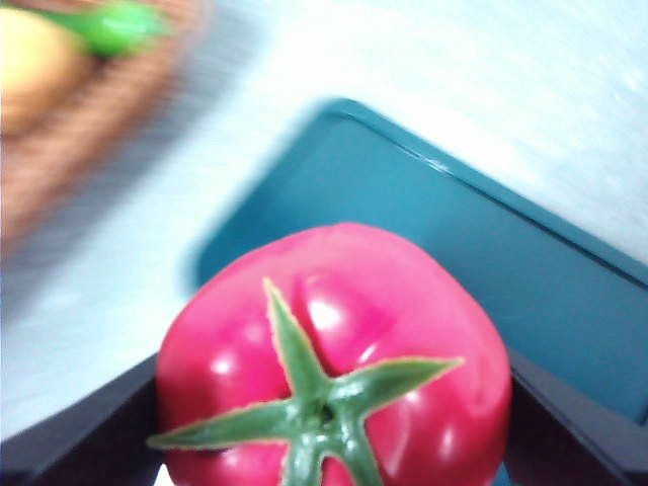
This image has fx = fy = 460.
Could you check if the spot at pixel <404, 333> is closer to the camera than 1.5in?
No
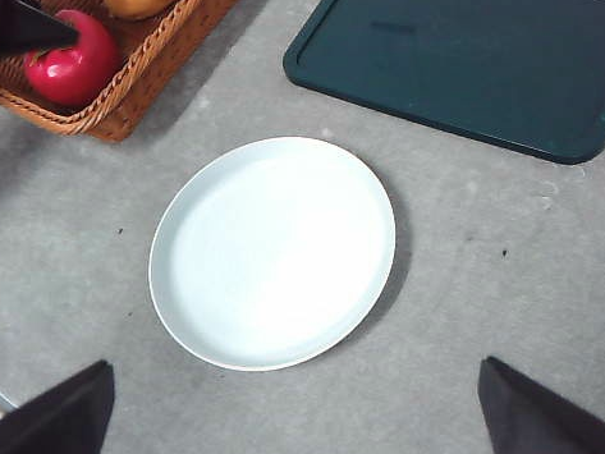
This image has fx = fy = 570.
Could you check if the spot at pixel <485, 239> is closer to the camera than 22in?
Yes
